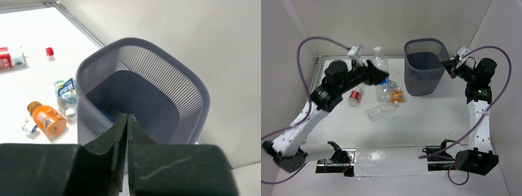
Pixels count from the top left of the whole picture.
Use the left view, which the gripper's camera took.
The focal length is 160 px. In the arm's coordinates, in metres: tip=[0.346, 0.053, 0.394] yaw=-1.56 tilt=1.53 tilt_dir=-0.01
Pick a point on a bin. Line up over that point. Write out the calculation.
Bin: at (179, 88)
Where the gripper would land: (83, 183)
Gap right in the image ~ 0.178 m
Gap up in the image ~ 0.195 m
Image right, in the arm's axes = (cos(yaw), sin(yaw)) = (cos(-1.56), sin(-1.56)) = (0.011, -1.000)
Image up, in the arm's axes = (-sin(yaw), cos(yaw)) = (1.000, 0.011)
Move = gap right * image right + gap up * image up = 0.178 * (0.011, -1.000) + 0.195 * (1.000, 0.011) = (0.197, -0.176) m
Goal = tip + move = (0.346, 0.053) + (0.197, -0.176) = (0.543, -0.123) m
Distance to move = sqrt(0.197**2 + (-0.176)**2) = 0.264 m
Already lined up (within 0.02 m)? 0.264 >= 0.02, so no
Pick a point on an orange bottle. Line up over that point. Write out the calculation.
Orange bottle: at (45, 118)
Where the gripper would land: (83, 183)
Gap right in the image ~ -0.135 m
Gap up in the image ~ 0.139 m
Image right, in the arm's axes = (cos(yaw), sin(yaw)) = (cos(-1.56), sin(-1.56)) = (0.011, -1.000)
Image up, in the arm's axes = (-sin(yaw), cos(yaw)) = (1.000, 0.011)
Move = gap right * image right + gap up * image up = -0.135 * (0.011, -1.000) + 0.139 * (1.000, 0.011) = (0.138, 0.137) m
Goal = tip + move = (0.346, 0.053) + (0.138, 0.137) = (0.484, 0.190) m
Distance to move = sqrt(0.138**2 + 0.137**2) = 0.194 m
Already lined up (within 0.02 m)? 0.194 >= 0.02, so no
